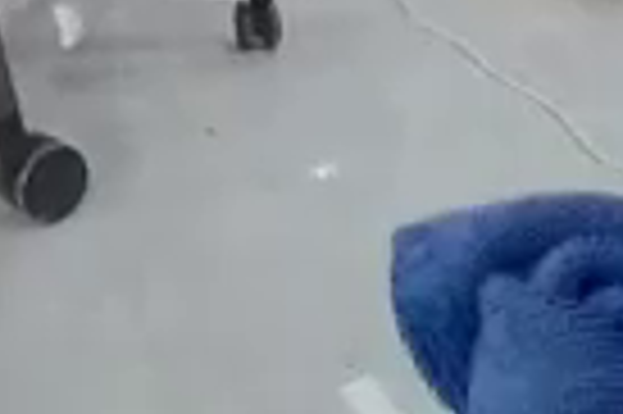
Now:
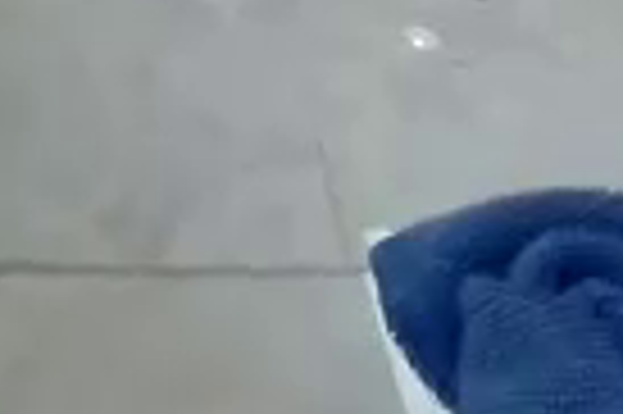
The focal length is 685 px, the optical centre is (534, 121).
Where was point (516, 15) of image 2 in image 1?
[385, 367]
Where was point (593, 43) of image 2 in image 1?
hidden
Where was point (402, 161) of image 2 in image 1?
out of view
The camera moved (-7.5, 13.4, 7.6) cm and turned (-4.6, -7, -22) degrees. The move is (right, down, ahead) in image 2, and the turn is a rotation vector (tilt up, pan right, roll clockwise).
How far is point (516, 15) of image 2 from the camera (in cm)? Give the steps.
In image 1: (385, 367)
Lens distortion: too large to triangulate
Estimated depth ≈ 34.0 cm
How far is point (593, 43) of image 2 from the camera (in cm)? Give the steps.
In image 1: hidden, so can't triangulate
Estimated depth ≈ 35.3 cm
